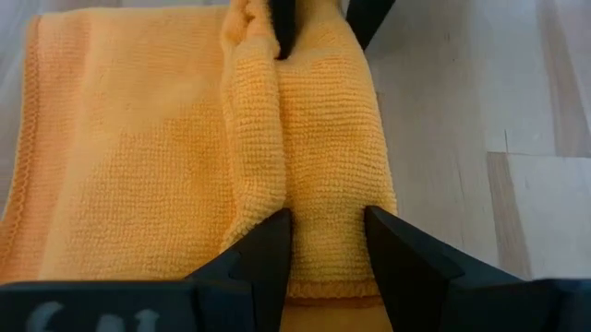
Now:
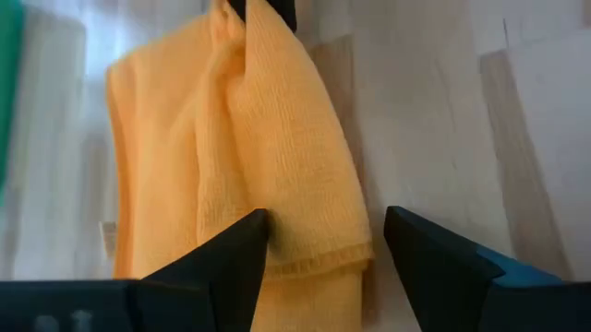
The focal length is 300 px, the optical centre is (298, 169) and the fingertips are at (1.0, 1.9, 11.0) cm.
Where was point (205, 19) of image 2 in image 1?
[216, 12]
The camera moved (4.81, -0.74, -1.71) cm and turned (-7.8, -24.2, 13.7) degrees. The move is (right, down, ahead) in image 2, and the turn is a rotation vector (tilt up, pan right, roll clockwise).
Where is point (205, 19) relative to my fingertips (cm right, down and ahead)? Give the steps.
Same point in image 1: (216, 12)
Lens distortion: small
Corrected for the turn = (216, 12) rotated by (7.8, 24.2, -13.7) degrees = (302, -24)
Disparity in x = 302 − 205 = 97 px
Pixels from centre = 302 − 298 = 4 px
Depth = (focal length × move right − pixels from centre × move ahead) ÷ disparity = (300 × 4.81 − 4 × (-1.71)) ÷ 97 = (1443 − (-6.84)) ÷ 97 = 1449.84 ÷ 97 = 14.9 cm
Right of the camera = (x − centre x) × depth ÷ focal length = (205 − 298) × 14.9 ÷ 300 = -4.6 cm
Down from the camera = (y − centre y) × depth ÷ focal length = (19 − 169) × 14.9 ÷ 300 = -7.5 cm
Offset = (right, down, depth) − fingertips = (-4.6, -7.5, 14.9) − (1.0, 1.9, 11.0) = (-5.6, -9.4, 3.9) cm
Is that point where the fingertips would close? no
